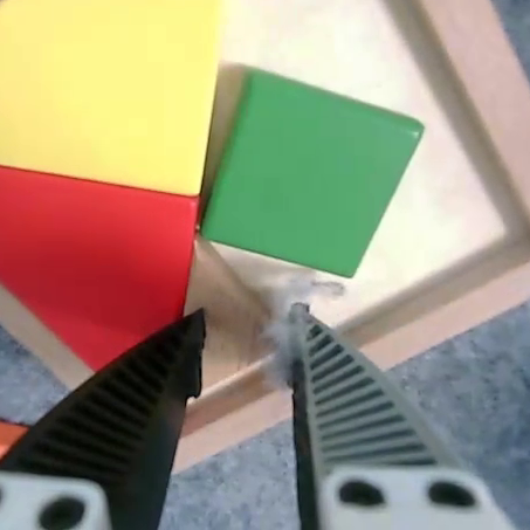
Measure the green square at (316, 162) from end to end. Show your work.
True size ≈ 3.5 cm
Edges: (286, 260), (337, 95)
Size in the image = √((337 − 286)² + (260 − 95)²) = 173 px
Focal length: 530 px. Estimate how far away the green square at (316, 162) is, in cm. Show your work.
Distance = focal length × true size ÷ size in the image = 530 × 3.5 ÷ 173 = 10.7 cm
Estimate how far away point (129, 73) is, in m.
0.10
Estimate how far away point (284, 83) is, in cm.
9.5
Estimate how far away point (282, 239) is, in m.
0.11
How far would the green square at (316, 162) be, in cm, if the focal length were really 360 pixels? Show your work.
Distance = focal length × true size ÷ size in the image = 360 × 3.5 ÷ 173 = 7.3 cm
